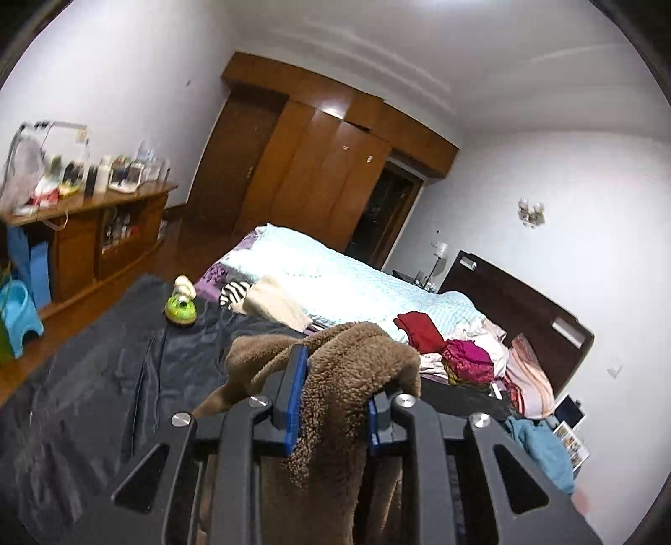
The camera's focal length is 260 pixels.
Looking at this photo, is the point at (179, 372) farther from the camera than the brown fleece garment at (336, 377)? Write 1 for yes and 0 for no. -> 1
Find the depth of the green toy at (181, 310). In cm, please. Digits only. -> 44.5
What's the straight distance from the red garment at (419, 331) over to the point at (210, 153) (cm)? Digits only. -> 376.5
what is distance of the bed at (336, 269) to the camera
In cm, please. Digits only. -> 171.4
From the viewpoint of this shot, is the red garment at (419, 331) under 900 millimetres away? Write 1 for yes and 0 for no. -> 0
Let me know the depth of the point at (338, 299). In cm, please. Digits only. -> 131.8
